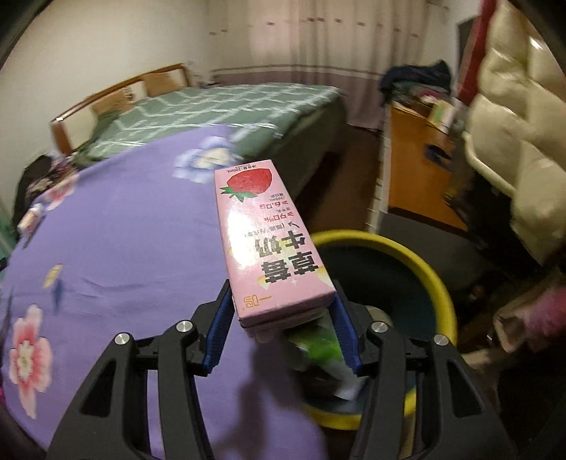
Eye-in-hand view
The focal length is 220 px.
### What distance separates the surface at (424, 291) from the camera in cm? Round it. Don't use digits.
Twenty-three centimetres.

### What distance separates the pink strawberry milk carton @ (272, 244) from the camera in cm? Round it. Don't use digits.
Eleven centimetres.

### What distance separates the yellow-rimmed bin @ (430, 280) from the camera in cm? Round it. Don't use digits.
Twenty-two centimetres.

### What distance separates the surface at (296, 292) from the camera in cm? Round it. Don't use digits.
Ten centimetres.

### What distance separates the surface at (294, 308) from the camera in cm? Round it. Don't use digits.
Nine centimetres.

